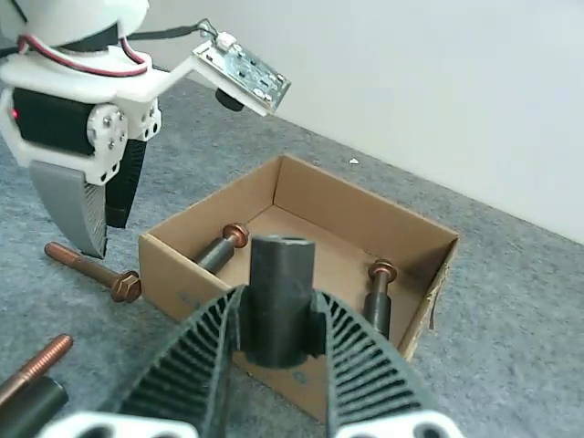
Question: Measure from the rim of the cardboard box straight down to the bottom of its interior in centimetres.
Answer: 5 cm

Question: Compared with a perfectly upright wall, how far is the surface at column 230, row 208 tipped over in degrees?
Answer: 2°

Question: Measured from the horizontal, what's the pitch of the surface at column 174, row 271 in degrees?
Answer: 90°

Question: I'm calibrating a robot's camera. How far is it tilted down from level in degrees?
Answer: 36°

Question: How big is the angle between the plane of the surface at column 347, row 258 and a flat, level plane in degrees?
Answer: 2°

